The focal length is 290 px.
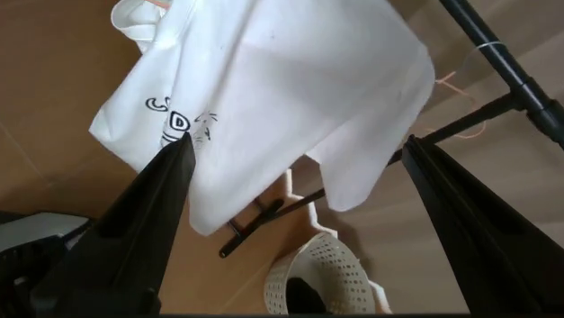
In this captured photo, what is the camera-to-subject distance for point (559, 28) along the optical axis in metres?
0.489

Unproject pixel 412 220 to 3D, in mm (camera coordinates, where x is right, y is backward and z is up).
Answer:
(458, -1021, -216)

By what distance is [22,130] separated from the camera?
44.48 inches

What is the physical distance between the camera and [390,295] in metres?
1.412

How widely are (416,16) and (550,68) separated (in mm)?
274

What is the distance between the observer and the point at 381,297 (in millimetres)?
1485

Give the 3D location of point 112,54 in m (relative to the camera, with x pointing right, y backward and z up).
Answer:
(-0.840, -1.407, 0.518)

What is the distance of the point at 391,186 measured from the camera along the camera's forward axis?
101.1 centimetres

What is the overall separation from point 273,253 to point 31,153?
3.597 feet

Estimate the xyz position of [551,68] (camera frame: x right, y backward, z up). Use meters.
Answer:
(0.486, -0.523, 0.162)

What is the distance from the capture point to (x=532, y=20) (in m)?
0.508

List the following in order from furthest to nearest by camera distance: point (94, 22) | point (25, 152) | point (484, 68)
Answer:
point (94, 22), point (25, 152), point (484, 68)

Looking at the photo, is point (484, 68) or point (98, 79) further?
point (98, 79)

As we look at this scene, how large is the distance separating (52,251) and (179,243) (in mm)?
458

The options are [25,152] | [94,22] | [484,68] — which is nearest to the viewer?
[484,68]

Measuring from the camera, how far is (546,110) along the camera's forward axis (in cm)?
33.7

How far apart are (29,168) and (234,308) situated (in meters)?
0.995

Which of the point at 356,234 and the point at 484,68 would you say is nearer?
the point at 484,68

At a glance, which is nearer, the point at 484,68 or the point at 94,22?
the point at 484,68

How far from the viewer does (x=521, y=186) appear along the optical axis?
0.682 metres

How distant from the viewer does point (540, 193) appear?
0.657m

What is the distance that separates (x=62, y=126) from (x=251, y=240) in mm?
959

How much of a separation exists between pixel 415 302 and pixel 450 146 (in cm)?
87.3
